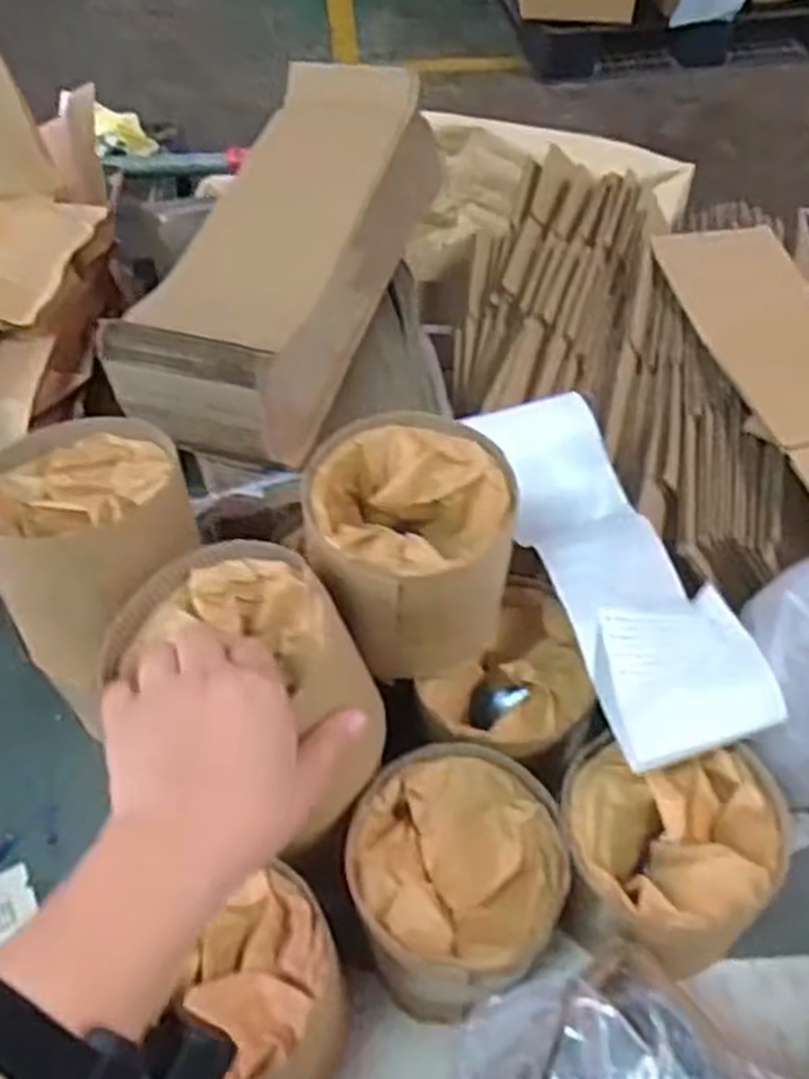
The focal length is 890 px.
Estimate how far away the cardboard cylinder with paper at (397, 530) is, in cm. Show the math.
Endpoints: (409, 412), (409, 680)
True size ≈ 16.2 cm
Size in the image = 680 − 412 = 268 px
Distance from the camera = focal length × true size ÷ size in the image = 890 × 16.2 ÷ 268 = 53.8 cm
